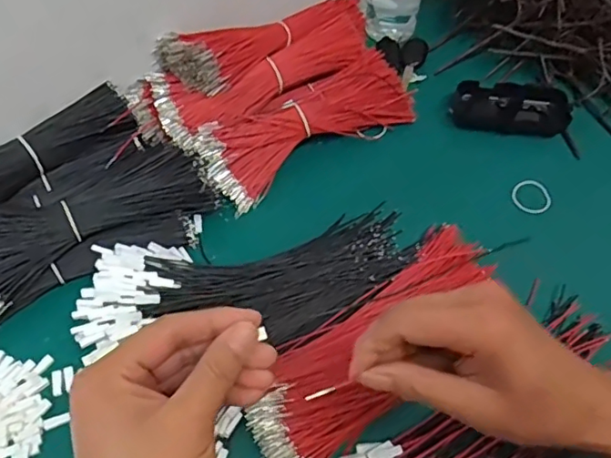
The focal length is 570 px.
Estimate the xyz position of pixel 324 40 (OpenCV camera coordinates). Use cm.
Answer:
(1.9, -19.6, 60.0)

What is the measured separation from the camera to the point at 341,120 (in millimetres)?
558

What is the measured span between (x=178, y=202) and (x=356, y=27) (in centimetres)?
28.5

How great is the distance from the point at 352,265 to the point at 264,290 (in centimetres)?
7.8

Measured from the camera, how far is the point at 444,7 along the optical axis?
2.289 ft

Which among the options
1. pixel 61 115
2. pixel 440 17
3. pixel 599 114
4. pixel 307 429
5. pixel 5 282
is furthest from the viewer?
pixel 440 17

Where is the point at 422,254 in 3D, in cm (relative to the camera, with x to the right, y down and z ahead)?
(9.8, 2.2, 49.3)

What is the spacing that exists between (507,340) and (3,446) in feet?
1.169

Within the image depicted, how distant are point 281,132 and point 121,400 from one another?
349mm

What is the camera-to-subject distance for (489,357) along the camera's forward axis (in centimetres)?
27.9

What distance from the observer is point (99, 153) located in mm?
534

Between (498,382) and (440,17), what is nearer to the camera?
(498,382)

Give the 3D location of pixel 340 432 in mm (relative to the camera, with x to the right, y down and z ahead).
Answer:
(24, 146, 414)

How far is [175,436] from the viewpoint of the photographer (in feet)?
0.783

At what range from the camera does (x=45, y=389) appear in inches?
17.12

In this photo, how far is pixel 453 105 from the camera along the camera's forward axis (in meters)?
0.616

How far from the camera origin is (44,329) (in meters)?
0.464

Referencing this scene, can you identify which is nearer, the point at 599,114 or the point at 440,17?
the point at 599,114

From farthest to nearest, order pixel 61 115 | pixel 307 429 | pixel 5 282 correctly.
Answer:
1. pixel 61 115
2. pixel 5 282
3. pixel 307 429

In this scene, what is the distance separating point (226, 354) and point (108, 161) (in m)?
0.326

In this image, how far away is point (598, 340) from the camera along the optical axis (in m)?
0.464

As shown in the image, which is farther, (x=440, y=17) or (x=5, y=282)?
(x=440, y=17)

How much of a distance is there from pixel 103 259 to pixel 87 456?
0.837 feet
